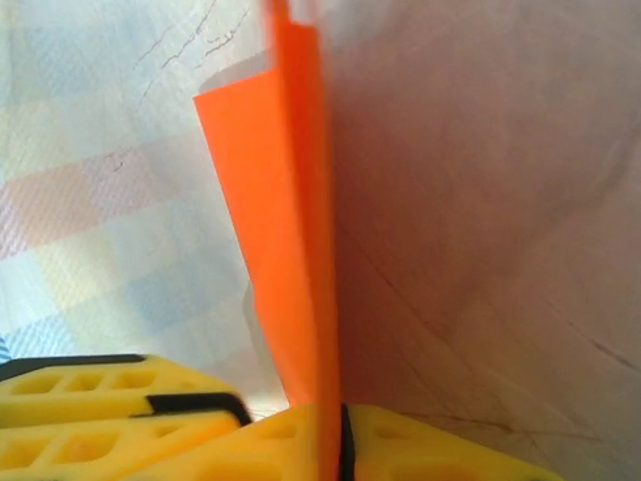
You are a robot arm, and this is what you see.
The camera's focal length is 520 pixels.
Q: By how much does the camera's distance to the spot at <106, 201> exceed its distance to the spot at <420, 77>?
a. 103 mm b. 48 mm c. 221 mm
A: a.
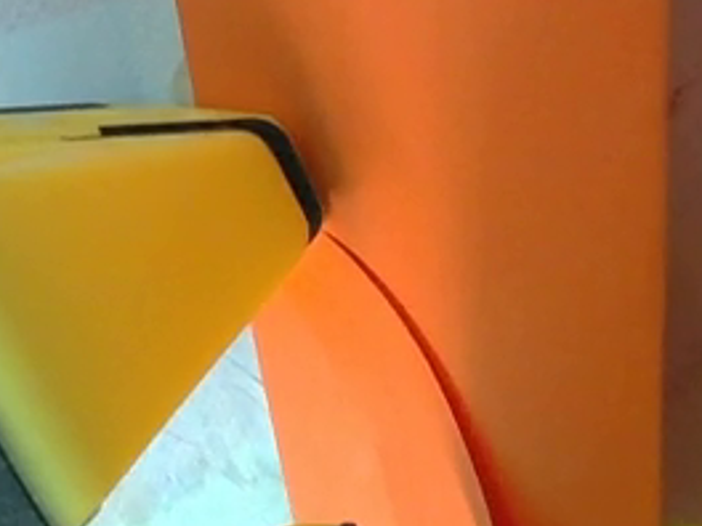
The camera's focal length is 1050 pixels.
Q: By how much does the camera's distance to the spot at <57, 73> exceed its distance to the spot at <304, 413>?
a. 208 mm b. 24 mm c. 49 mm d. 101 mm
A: b.
